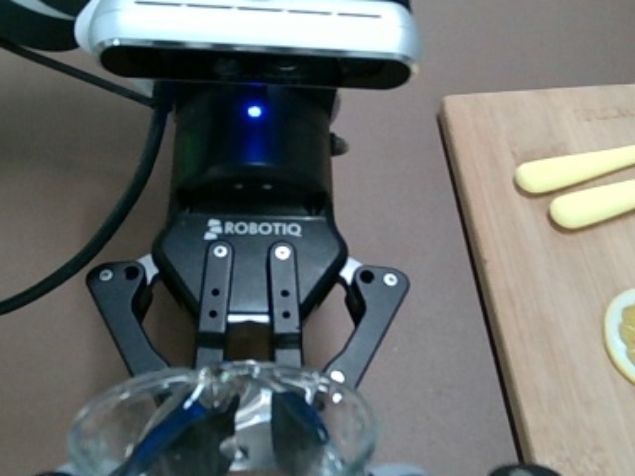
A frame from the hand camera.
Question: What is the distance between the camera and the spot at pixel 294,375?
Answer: 156 mm

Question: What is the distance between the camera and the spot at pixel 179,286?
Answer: 232 mm

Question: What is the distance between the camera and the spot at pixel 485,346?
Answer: 368 mm

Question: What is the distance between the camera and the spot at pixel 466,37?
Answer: 489 mm

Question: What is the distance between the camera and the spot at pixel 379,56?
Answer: 211 mm

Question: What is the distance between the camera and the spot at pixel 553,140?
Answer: 416 mm

